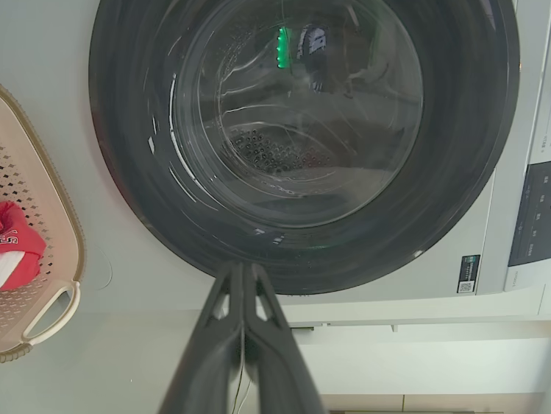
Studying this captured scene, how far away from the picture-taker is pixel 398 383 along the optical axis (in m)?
3.524

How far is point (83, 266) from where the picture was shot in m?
0.490

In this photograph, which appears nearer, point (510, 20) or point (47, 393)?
point (510, 20)

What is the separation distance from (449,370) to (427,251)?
11.559 ft

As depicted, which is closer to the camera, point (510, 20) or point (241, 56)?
point (510, 20)

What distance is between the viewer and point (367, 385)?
358.0 centimetres

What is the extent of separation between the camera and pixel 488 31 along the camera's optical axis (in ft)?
1.233

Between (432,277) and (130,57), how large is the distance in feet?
1.634

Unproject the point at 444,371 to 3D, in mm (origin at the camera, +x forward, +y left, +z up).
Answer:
(3396, -1606, -1563)

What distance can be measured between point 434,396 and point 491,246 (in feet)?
12.335

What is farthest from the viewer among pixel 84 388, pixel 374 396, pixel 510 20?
pixel 374 396

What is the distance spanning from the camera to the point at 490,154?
1.367 ft

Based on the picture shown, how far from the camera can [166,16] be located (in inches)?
16.34

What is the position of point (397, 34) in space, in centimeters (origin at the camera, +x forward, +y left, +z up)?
(44.4, -14.1, 19.8)

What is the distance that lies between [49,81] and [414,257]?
1.722ft

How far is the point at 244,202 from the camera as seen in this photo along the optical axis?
1.771 ft

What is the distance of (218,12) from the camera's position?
44.2 cm

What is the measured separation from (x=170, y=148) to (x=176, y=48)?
0.119 m

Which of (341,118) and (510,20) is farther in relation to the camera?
(341,118)

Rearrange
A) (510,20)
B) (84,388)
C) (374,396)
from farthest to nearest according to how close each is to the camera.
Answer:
(374,396)
(84,388)
(510,20)

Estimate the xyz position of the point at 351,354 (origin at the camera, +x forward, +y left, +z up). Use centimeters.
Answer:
(344.4, -73.6, -143.3)

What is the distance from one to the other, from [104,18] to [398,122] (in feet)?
1.192

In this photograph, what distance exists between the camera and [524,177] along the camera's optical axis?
46.5 cm
